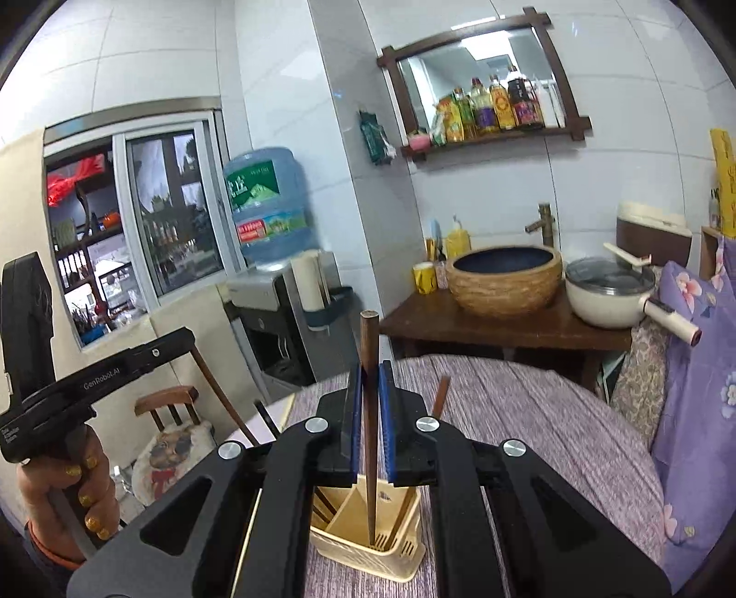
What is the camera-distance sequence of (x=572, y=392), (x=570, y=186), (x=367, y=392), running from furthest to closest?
(x=570, y=186) > (x=572, y=392) > (x=367, y=392)

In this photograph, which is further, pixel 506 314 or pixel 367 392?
pixel 506 314

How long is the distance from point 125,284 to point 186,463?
2.302 ft

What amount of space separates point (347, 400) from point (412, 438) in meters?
0.028

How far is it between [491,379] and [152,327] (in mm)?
1024

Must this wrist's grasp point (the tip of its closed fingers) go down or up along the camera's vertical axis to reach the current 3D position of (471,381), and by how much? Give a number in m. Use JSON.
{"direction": "down", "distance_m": 0.136}

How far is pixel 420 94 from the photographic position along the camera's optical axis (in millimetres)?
948

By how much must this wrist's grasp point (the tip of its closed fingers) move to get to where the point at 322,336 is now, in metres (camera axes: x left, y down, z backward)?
(0.151, 0.091, -0.782)

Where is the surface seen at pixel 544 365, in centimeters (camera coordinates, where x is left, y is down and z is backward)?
(-49.6, 19.1, -67.1)

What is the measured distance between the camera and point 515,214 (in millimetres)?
938

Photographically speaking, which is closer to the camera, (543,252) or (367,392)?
(367,392)

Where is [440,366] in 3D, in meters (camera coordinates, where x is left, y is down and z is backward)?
(-0.163, 0.157, -0.612)

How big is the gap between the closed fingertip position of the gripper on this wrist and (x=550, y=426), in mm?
414

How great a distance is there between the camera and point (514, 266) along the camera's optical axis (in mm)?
886

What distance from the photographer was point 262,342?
1.045m

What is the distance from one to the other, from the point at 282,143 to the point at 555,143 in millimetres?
1025

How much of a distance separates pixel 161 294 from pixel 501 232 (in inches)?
51.42

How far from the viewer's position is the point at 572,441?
0.310 meters

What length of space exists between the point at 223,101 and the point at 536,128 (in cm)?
124.1

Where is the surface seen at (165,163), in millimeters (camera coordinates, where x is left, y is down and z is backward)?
(797, -526, -802)

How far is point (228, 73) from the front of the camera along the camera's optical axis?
0.873m

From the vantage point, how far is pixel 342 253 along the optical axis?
3.213ft

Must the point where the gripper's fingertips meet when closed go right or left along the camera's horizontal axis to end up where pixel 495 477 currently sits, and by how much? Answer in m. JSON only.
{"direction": "right", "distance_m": 0.033}

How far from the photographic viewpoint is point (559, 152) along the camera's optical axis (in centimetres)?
74.2

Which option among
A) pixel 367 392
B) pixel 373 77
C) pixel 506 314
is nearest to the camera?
pixel 367 392

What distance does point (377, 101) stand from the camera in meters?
0.940

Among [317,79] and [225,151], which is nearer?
[317,79]
